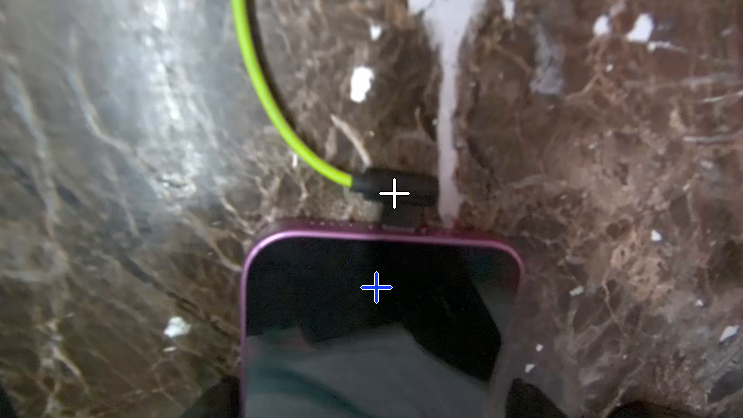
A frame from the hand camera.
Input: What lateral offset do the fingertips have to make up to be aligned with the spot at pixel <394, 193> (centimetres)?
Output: 0.6 right
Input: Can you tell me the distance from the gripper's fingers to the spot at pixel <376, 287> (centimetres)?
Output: 3.5
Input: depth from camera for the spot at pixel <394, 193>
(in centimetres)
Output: 7.9
